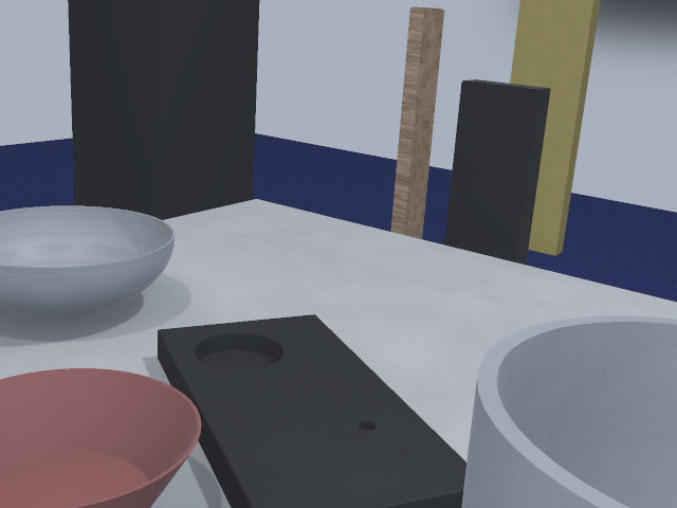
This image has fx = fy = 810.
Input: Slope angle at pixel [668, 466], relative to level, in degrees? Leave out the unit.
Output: 88
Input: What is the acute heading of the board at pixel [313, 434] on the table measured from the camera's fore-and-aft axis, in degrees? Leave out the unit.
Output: 24
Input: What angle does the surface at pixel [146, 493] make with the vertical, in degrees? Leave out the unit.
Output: 31
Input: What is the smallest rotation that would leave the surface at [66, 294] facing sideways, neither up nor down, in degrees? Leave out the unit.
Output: 27
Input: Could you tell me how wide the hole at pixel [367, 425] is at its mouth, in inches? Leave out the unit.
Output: 0.3
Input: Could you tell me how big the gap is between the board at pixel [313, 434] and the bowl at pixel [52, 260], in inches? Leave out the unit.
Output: 1.5
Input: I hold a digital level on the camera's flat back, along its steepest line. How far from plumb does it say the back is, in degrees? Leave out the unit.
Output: 17
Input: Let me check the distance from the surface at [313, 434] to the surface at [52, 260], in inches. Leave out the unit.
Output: 10.3
